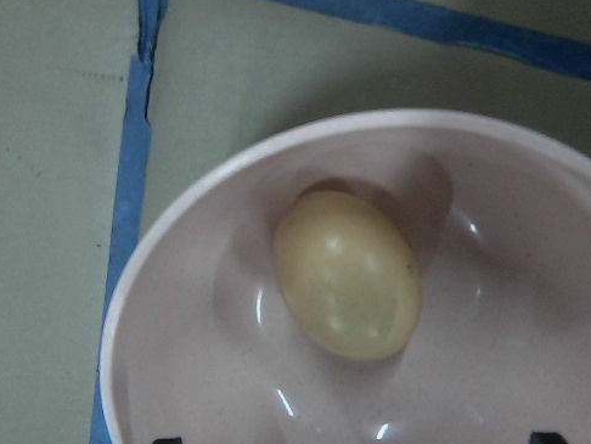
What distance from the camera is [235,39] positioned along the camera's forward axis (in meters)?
0.181

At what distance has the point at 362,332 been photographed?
173 millimetres

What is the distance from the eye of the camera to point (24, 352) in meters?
0.228

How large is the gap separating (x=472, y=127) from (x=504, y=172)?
46 millimetres

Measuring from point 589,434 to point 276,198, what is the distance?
4.64 inches

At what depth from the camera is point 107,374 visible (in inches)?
5.76

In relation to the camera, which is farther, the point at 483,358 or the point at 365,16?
the point at 483,358

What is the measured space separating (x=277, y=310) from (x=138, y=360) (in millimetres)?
57

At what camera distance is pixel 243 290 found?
0.194 meters

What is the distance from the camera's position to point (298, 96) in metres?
0.185

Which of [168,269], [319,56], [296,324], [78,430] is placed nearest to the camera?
[168,269]

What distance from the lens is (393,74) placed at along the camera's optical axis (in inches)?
7.11

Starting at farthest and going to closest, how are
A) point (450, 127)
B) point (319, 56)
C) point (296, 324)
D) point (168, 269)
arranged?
point (296, 324)
point (319, 56)
point (168, 269)
point (450, 127)

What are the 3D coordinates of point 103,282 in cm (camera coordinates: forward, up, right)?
(21.4, -2.3, -7.2)

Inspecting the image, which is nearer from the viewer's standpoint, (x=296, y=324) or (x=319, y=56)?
(x=319, y=56)

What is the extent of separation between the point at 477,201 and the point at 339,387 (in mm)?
86

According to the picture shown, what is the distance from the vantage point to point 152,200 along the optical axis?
20.1 centimetres

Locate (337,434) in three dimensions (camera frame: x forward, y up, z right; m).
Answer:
(0.205, -0.079, 0.016)

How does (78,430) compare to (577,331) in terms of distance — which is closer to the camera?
(577,331)

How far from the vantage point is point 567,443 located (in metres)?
0.133

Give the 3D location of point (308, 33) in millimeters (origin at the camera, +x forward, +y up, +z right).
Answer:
(179, 59, 4)

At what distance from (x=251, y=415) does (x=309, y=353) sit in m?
0.030

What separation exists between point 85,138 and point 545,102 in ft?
0.501
